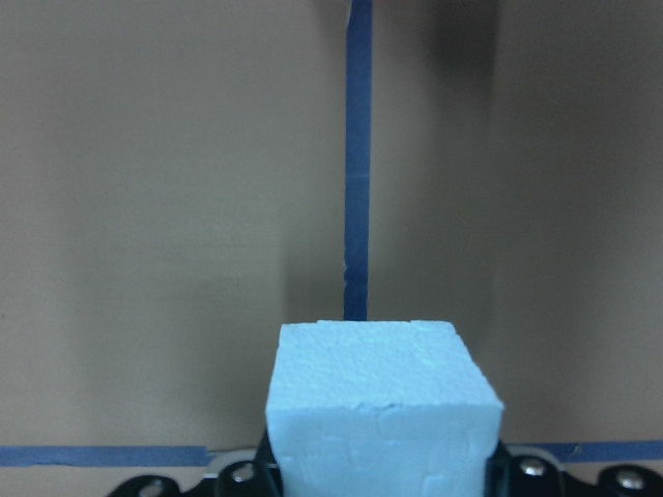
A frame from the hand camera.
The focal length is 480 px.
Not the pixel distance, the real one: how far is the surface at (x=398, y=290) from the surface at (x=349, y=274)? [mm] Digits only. 23
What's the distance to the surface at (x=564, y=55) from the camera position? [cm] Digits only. 19.6
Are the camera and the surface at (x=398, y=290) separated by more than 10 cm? Yes.
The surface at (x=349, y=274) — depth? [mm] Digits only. 211
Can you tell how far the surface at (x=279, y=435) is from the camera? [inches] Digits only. 4.5
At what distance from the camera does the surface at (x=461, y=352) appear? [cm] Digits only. 13.3
